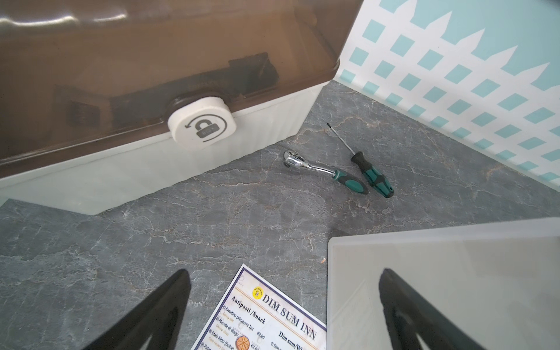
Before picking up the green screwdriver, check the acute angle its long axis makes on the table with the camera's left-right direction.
52 degrees
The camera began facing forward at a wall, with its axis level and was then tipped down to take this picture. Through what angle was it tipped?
65 degrees
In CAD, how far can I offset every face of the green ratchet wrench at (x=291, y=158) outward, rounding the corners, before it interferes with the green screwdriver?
1.5 centimeters
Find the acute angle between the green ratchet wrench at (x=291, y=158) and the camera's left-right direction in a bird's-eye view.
16 degrees
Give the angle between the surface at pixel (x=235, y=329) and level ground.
1 degree
